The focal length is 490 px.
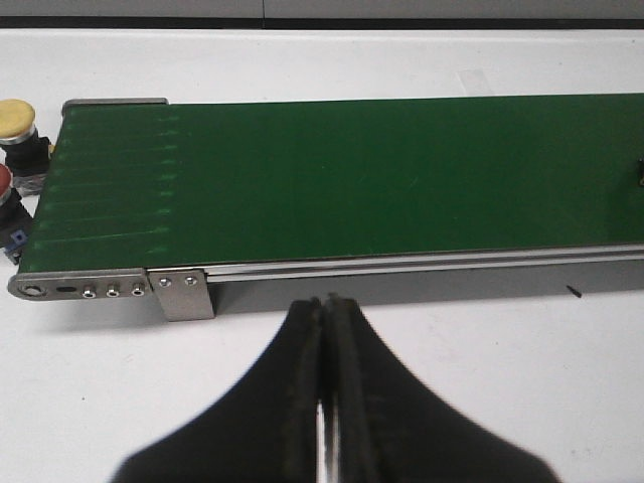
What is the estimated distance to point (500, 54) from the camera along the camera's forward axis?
0.569 meters

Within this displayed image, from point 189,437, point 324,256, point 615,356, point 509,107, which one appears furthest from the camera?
point 509,107

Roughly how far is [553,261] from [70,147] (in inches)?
13.82

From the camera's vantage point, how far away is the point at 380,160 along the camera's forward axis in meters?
0.369

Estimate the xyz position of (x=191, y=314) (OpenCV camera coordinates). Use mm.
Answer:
(-93, 68, 352)

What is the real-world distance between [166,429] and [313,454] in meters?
0.278

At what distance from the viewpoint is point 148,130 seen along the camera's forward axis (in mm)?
373

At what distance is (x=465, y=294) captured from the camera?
0.387m

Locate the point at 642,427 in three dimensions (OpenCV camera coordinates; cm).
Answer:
(21.6, 14.0, 33.5)

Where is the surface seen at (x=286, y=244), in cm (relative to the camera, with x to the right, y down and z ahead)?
(-2.4, 1.6, 32.1)

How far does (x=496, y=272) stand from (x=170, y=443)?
37.3 cm

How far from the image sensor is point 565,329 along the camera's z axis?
374 mm

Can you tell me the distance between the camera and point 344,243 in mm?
324

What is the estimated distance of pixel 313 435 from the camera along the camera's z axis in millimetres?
79

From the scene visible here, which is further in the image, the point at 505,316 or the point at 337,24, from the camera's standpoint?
the point at 337,24

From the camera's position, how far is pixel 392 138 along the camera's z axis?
38.3 centimetres

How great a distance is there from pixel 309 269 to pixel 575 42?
0.478 meters

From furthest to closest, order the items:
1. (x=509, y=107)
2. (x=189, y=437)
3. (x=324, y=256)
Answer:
(x=509, y=107) > (x=324, y=256) > (x=189, y=437)

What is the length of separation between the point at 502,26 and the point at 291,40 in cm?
25.8

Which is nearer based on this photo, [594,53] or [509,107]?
[509,107]

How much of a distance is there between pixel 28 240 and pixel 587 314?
0.398 metres

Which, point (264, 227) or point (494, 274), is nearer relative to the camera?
point (264, 227)

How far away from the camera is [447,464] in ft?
0.197
